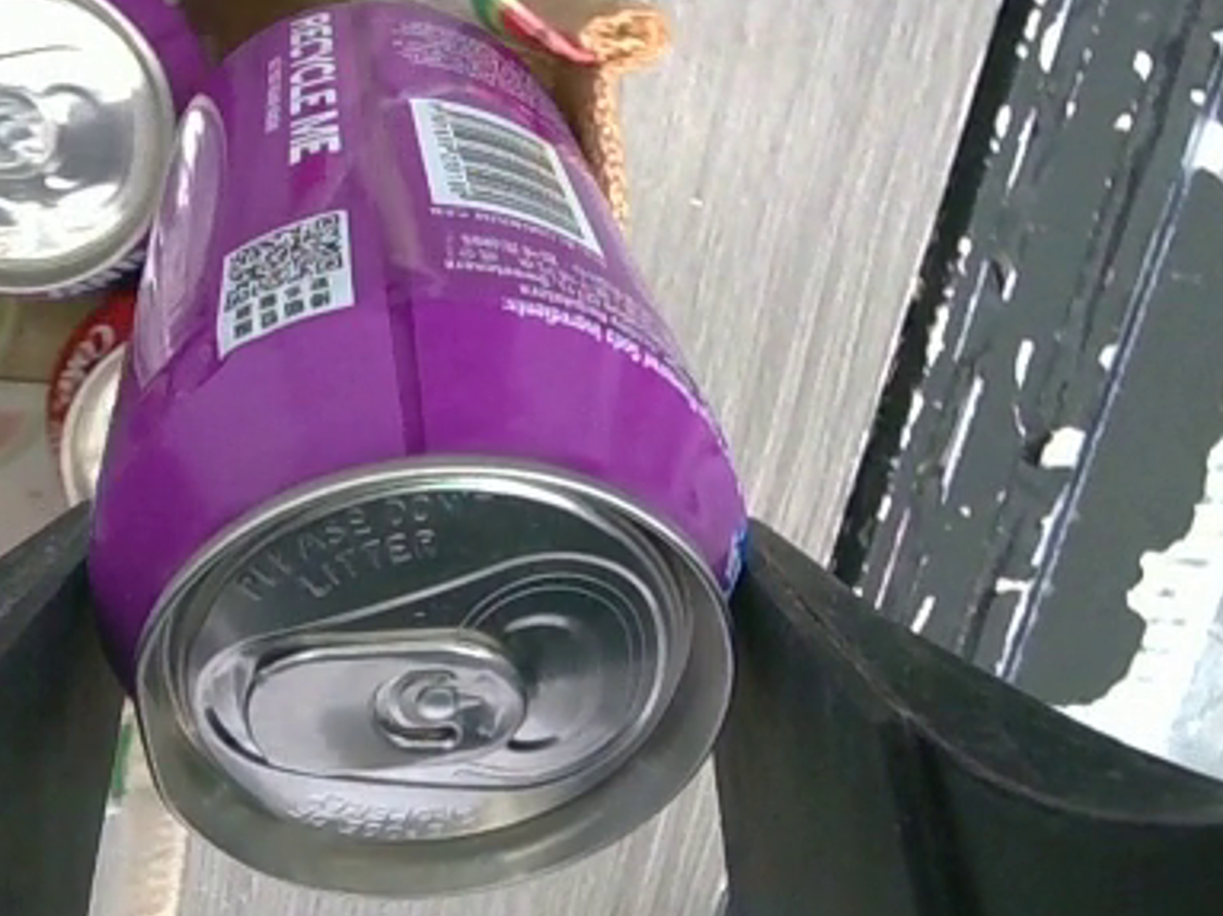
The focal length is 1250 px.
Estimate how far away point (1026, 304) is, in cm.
36.2
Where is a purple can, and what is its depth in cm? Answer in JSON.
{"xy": [423, 515], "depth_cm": 10.4}
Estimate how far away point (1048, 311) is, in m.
0.36
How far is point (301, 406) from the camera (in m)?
0.11
